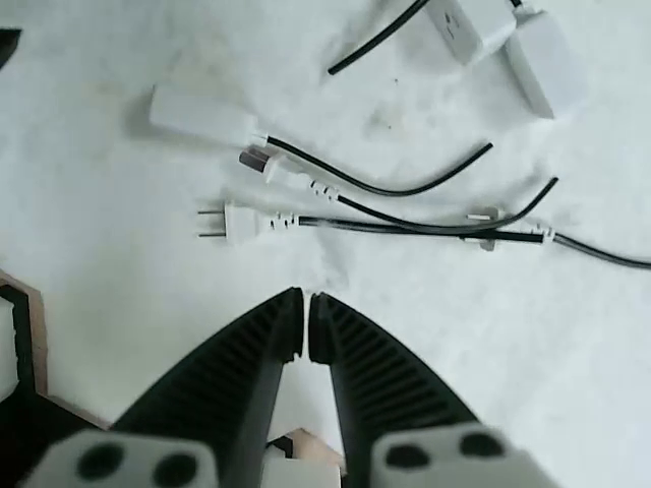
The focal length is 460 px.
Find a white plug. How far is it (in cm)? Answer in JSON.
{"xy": [475, 27], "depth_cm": 20.4}
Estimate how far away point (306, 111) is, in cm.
24.3
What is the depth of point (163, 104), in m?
0.239
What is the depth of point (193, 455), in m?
0.072
